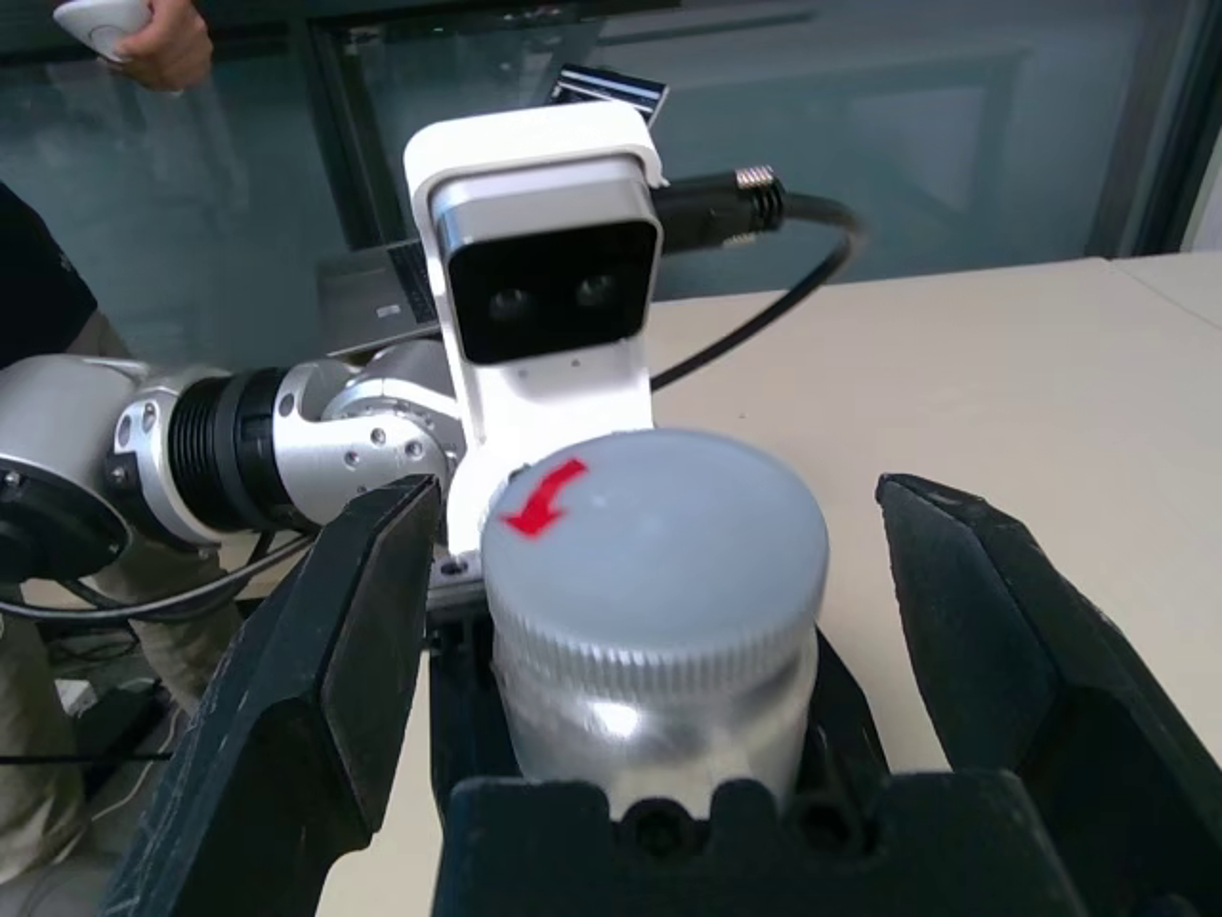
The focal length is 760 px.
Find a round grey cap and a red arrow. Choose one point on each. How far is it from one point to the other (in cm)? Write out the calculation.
Round grey cap: at (655, 558), depth ≈ 10.9 cm
Red arrow: at (537, 516), depth ≈ 12.0 cm
Gap across the image ≈ 1.9 cm
Depth gap = 12.0 − 10.9 = 1.1 cm
Total distance = √(gap across the image² + depth gap²) = √(1.9² + 1.1²) = 2.2 cm
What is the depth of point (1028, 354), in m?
0.533
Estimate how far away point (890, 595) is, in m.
0.352
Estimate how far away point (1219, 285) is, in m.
0.595
